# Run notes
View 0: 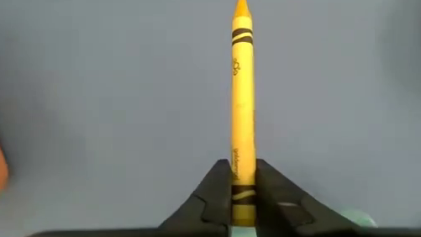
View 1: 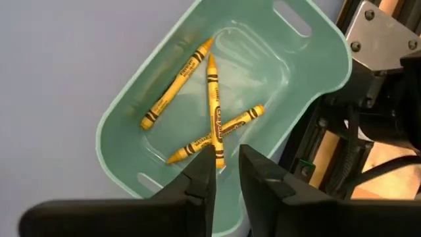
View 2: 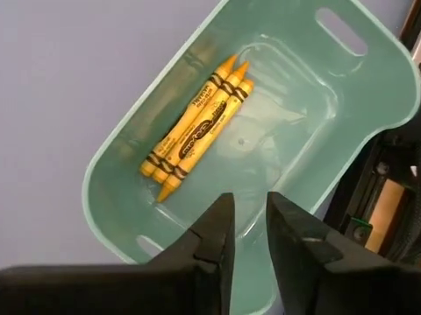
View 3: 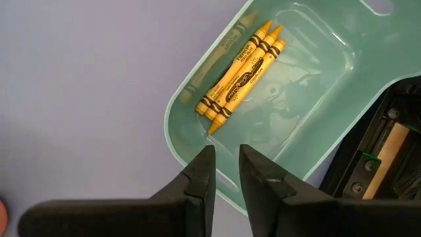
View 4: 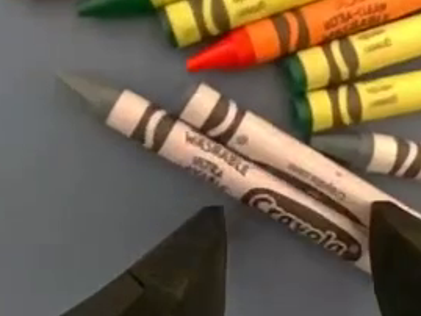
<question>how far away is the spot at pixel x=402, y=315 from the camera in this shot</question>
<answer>Depth: 3 inches.</answer>
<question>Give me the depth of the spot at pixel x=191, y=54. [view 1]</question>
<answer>Maybe 7 inches.</answer>
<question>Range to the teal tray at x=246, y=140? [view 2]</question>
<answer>Roughly 7 inches.</answer>
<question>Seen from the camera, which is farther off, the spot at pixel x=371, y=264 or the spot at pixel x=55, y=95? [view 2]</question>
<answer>The spot at pixel x=55, y=95 is the farther one.</answer>
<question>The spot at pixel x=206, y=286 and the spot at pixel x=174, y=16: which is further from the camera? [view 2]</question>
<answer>Looks like the spot at pixel x=174, y=16.</answer>
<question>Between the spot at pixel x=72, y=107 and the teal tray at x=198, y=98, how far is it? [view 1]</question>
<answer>It's about 4 inches.</answer>
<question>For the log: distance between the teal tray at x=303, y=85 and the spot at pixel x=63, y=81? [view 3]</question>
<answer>~8 inches</answer>
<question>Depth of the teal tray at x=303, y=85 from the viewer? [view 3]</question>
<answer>Roughly 7 inches.</answer>
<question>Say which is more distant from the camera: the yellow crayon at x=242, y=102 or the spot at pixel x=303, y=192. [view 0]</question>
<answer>I think the yellow crayon at x=242, y=102.</answer>
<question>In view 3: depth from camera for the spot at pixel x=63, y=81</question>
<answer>About 7 inches.</answer>
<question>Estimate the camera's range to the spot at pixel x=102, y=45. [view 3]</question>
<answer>7 inches, roughly.</answer>
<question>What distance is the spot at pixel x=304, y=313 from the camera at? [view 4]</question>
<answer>5 inches or so.</answer>
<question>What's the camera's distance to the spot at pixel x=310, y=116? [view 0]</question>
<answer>It's about 10 inches away.</answer>
